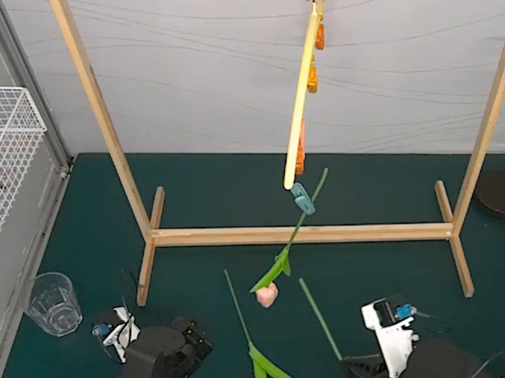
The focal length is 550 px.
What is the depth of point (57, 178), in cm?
126.6
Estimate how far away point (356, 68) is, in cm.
113.4
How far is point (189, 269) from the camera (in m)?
1.050
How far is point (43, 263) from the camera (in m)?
1.059
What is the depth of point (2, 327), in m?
1.028
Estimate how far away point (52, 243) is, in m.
1.097
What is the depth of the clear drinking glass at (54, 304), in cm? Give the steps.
Opposite edges: (54, 271), (54, 336)
Real size ≈ 11.2 cm
Apparent size = 336 - 271 = 65 px
Distance = focal length · real size / apparent size = 550 · 11.2 / 65 = 94.8 cm
